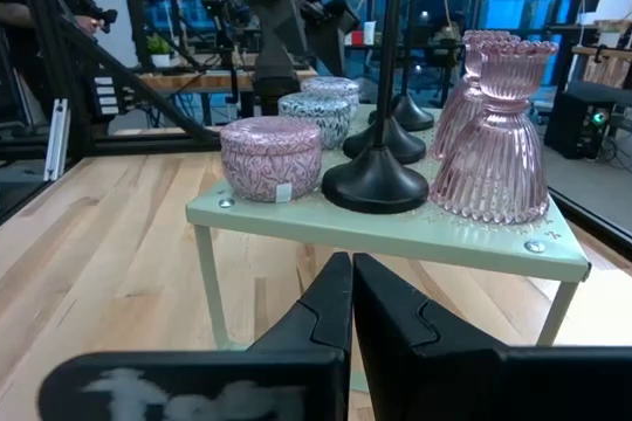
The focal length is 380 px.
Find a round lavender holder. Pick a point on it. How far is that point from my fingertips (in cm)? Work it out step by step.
Where the fingertips would meet: at (360, 275), depth ≈ 10.9 cm
Round lavender holder: at (270, 146), depth ≈ 21.3 cm
Forward = object depth - fingertip depth = 21.3 - 10.9 = 10.4 cm
Right of the fingertips ≈ -4.0 cm
Down from the fingertips ≈ -5.4 cm
Total distance = sqrt(forward^2 + right^2 + down^2) = sqrt(10.4^2 + (-4.0)^2 + (-5.4)^2) = 12.4 cm
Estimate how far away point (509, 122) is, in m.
0.209
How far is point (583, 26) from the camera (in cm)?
350.0
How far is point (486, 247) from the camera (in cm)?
19.1
